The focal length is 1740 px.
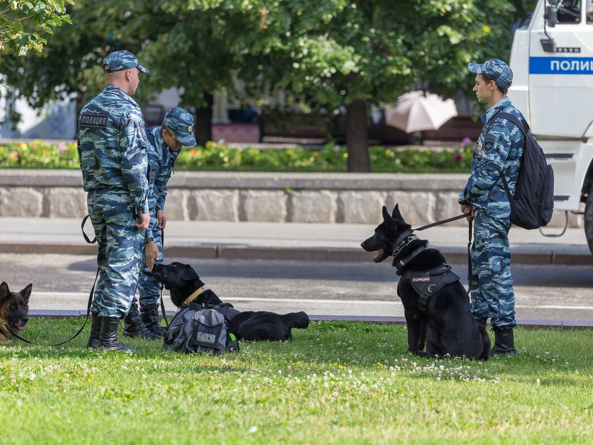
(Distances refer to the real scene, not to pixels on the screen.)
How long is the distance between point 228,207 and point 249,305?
1178cm

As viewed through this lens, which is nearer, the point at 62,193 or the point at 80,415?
the point at 80,415

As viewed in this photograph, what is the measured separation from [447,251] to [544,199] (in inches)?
453

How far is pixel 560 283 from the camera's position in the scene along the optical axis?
20.6 metres

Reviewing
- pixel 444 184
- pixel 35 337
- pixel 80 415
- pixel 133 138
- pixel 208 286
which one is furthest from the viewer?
pixel 444 184

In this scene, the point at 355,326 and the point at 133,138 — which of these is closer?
the point at 133,138

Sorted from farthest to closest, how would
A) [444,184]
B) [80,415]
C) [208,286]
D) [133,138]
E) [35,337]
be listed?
[444,184]
[208,286]
[35,337]
[133,138]
[80,415]

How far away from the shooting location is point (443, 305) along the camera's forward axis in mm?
11444

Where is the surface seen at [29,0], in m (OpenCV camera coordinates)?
(-1.88, -1.56, 12.22)

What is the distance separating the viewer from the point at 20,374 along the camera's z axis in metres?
9.73

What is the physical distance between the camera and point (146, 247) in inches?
469

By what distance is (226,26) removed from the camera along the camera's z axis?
29.6 meters

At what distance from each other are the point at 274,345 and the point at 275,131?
48.8 metres

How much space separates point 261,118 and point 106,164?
49.9 m

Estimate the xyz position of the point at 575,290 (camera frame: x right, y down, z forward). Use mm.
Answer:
(3138, 766, 19567)

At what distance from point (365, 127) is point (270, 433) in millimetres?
27021

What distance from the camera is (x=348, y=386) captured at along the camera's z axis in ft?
30.7

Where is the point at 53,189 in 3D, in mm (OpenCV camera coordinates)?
(-4075, -544, 29069)

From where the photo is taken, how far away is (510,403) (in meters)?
8.99

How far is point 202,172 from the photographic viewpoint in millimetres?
29616

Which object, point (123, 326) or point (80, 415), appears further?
point (123, 326)

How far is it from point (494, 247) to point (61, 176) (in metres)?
17.3

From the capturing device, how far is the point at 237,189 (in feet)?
94.5
